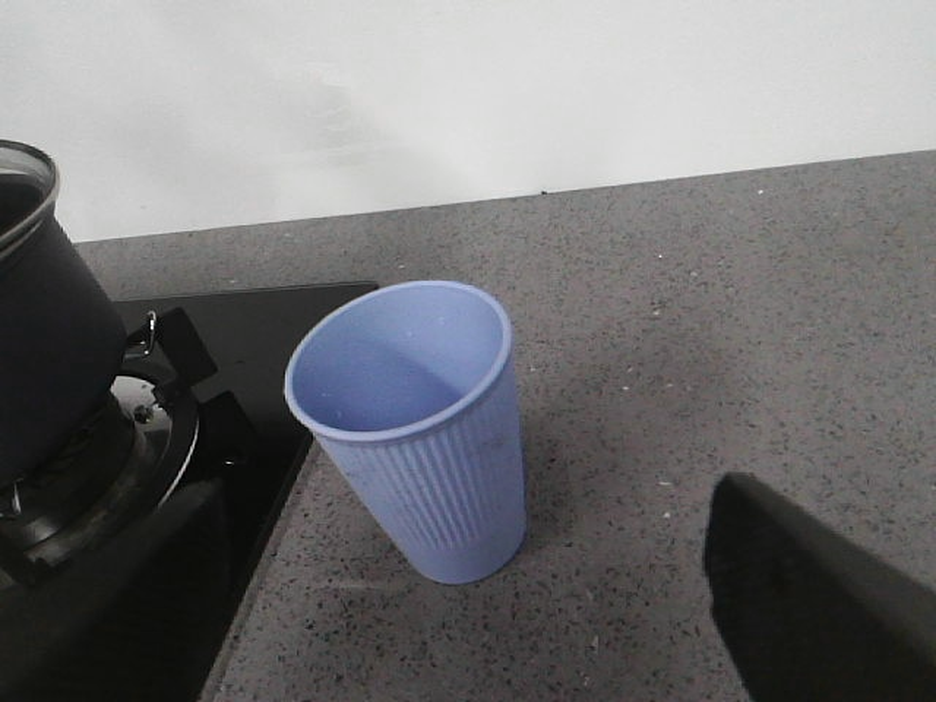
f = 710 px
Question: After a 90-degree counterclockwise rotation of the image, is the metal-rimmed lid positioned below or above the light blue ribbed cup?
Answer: below

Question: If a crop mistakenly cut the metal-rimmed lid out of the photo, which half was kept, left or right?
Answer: right

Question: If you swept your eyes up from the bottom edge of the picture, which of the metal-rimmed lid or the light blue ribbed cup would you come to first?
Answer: the light blue ribbed cup

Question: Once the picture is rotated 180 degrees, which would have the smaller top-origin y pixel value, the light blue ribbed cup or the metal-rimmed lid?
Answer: the light blue ribbed cup

